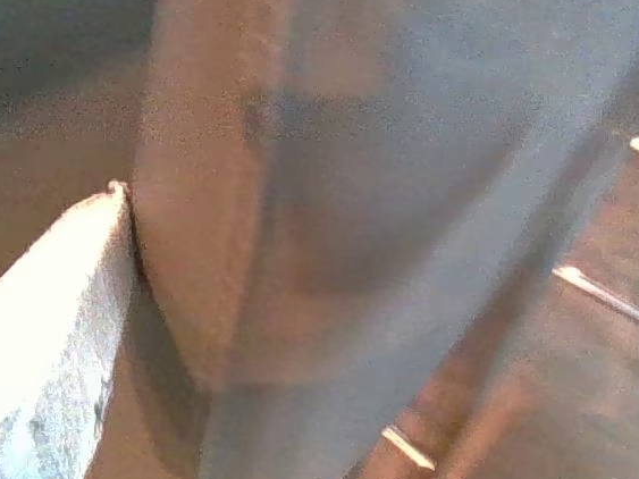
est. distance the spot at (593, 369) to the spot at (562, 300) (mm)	127
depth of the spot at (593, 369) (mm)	1026
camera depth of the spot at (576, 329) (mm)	1072
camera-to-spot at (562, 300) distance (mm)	1111
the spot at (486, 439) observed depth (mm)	914
